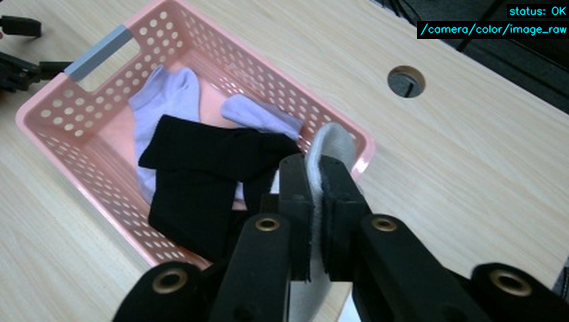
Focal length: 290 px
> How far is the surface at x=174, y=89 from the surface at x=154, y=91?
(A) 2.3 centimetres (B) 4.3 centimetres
A
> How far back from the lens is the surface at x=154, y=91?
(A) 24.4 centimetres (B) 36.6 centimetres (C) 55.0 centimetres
B
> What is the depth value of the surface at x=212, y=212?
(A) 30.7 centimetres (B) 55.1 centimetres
A
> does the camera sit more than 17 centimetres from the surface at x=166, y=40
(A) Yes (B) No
A
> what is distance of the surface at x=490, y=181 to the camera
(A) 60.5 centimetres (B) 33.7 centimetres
B
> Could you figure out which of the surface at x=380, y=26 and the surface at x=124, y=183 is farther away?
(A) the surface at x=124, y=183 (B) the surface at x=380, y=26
B
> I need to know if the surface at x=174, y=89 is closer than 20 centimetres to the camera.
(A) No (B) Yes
A
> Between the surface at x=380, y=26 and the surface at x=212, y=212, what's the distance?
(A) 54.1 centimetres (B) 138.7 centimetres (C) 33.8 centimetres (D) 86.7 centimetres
C
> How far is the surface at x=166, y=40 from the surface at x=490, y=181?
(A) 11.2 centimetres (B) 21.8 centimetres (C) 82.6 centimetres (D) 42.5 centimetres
D
